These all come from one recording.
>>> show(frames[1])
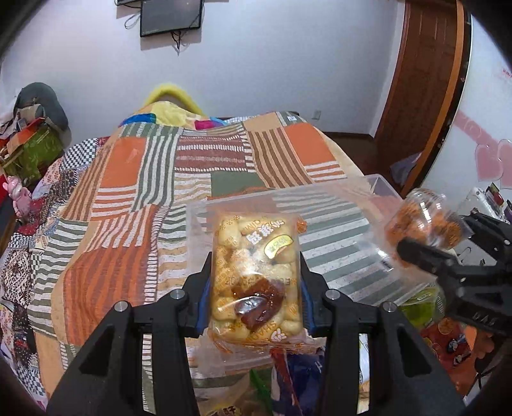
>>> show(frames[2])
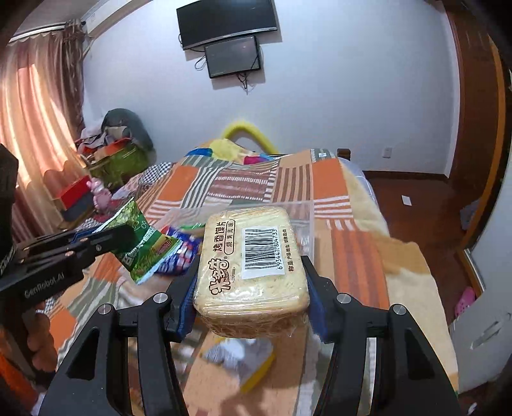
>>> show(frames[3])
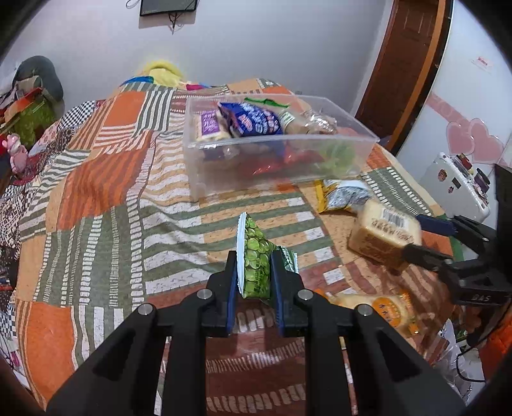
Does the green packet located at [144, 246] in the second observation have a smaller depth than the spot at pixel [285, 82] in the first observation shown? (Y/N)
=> Y.
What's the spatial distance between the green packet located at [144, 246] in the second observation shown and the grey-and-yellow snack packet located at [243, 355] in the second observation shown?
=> Approximately 136 mm.
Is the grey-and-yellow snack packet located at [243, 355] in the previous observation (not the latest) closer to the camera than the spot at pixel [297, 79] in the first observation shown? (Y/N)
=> Y.
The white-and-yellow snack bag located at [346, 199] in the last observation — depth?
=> Approximately 205 mm.
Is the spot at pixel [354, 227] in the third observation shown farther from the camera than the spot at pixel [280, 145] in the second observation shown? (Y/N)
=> N.
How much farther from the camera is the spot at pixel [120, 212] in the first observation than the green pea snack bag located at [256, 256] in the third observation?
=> 238 mm.
